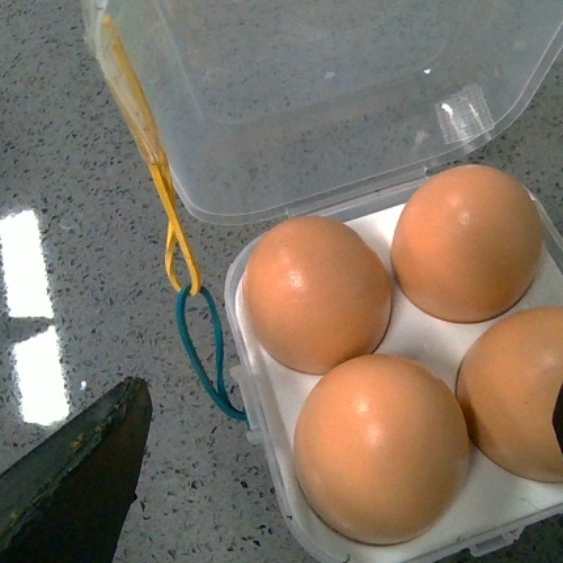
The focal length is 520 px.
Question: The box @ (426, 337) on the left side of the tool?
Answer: No

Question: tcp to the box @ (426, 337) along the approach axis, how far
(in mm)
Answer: 44 mm

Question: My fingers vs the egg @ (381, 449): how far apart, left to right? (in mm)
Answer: 10 mm to the right

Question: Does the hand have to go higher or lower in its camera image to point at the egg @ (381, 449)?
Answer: Down

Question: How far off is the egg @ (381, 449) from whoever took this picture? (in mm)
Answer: 112 mm

